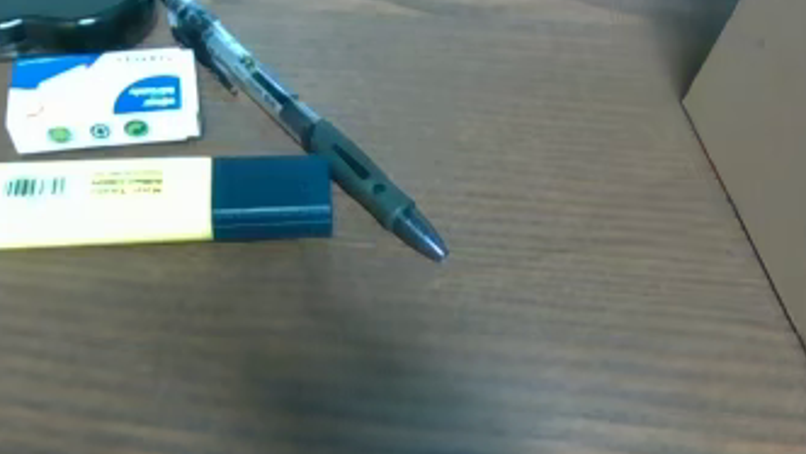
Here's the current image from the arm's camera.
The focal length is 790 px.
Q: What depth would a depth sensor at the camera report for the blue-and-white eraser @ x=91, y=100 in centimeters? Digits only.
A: 23.3
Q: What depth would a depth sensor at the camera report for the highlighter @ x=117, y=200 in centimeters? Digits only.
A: 21.6
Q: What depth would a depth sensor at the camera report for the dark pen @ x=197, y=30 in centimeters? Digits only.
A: 26.0
